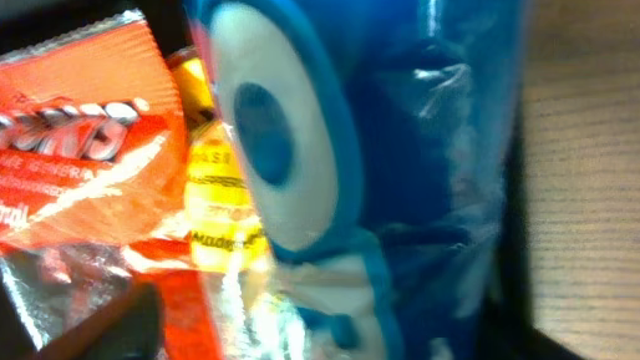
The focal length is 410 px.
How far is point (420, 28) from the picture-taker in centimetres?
5.1

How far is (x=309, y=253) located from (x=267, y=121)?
0.072ft

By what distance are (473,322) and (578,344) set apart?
120 mm

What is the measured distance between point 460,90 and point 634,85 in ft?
0.346

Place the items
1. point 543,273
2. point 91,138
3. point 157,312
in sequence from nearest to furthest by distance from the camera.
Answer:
point 157,312, point 91,138, point 543,273

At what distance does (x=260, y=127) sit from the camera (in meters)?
0.061

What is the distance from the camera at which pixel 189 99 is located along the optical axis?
10.7 centimetres

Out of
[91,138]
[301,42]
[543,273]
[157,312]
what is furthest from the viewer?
[543,273]

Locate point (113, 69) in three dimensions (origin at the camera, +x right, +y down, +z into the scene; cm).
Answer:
(-5.5, -3.0, 10.4)

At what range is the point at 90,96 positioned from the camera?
0.368 feet

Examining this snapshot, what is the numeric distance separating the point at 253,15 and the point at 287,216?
1.20 inches

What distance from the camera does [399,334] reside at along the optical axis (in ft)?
0.212

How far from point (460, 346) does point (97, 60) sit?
0.107m

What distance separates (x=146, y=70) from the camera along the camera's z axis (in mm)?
103

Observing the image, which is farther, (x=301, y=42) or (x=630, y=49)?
(x=630, y=49)

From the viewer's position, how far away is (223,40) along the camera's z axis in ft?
0.192

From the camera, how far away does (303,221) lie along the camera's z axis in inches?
2.51

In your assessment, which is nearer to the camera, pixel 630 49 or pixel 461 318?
pixel 461 318

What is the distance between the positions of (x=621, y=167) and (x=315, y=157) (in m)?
0.124

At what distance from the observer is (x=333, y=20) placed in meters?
0.051

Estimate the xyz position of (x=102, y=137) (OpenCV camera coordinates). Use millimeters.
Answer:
(-64, -12, 115)

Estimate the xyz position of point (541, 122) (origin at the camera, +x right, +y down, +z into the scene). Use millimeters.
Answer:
(73, -19, 136)

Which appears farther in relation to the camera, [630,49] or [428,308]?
[630,49]
